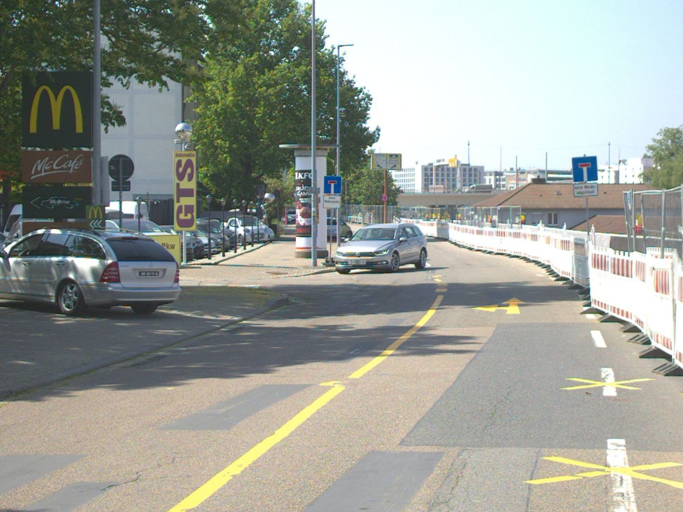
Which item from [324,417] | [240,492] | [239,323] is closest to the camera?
[240,492]

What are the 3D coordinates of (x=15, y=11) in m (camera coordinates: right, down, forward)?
(-6.56, -4.88, 33.39)

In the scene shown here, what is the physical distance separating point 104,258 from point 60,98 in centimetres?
863

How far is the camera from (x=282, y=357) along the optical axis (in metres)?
19.5

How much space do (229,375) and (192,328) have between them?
763 cm

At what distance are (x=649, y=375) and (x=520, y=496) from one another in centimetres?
777

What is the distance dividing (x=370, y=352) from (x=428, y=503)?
35.4 ft

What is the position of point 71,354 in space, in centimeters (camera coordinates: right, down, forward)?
(-321, 117, 1980)

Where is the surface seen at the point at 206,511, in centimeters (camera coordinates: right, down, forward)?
(-73, 137, 896)

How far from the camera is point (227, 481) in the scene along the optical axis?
9965 mm

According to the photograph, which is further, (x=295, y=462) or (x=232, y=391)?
(x=232, y=391)

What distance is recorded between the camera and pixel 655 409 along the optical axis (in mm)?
13645

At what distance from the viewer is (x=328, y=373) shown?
17.3 metres

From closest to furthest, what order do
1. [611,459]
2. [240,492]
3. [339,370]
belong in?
[240,492], [611,459], [339,370]

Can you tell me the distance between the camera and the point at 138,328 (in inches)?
965

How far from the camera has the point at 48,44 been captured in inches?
1301

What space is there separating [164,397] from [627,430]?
4.79m

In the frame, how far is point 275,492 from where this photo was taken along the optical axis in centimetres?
953

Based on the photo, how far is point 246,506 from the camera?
359 inches

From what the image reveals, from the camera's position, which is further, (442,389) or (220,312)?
(220,312)

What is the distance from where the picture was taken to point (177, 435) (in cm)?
1225

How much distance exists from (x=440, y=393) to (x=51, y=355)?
6398 mm

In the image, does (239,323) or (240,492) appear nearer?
(240,492)
